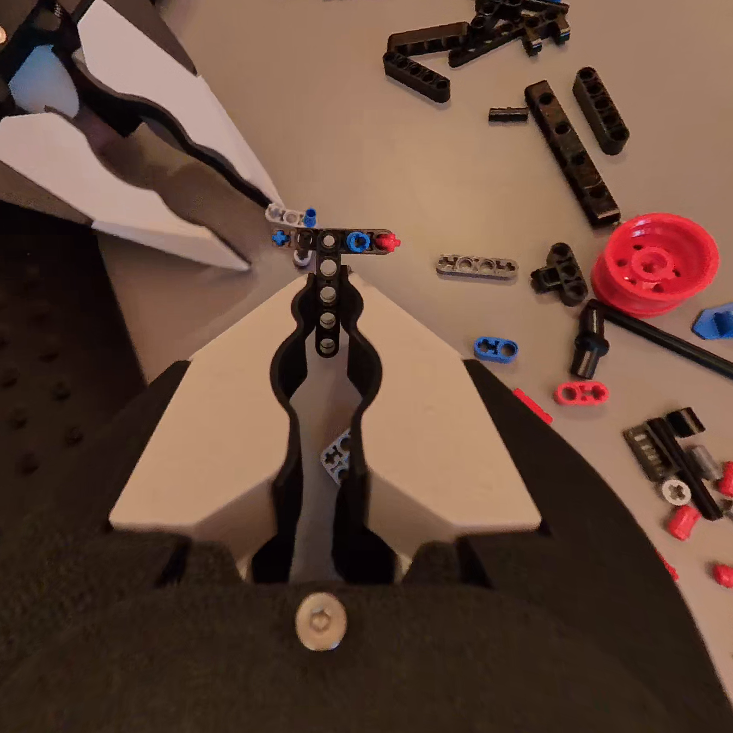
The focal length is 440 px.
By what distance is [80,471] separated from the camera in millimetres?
69

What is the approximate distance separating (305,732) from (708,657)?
0.154 ft

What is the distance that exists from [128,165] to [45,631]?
24.7cm

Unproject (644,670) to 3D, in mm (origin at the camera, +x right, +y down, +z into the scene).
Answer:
(30, 33, 57)

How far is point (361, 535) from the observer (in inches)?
6.65

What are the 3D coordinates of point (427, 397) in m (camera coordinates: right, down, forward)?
(0.011, 0.005, 0.088)

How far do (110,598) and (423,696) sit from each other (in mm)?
38

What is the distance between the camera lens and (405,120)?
198 millimetres

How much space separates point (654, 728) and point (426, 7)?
26.9cm

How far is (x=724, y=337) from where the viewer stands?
0.158 m

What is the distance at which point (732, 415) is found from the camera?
0.155 meters

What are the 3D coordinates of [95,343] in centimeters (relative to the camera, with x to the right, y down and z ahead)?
(-12.6, -1.2, 19.1)

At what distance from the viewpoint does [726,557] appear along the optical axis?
0.149 m

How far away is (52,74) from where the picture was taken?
148mm

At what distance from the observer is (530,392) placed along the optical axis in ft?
0.548

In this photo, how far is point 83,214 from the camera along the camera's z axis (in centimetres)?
14.8

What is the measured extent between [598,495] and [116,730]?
0.224 feet
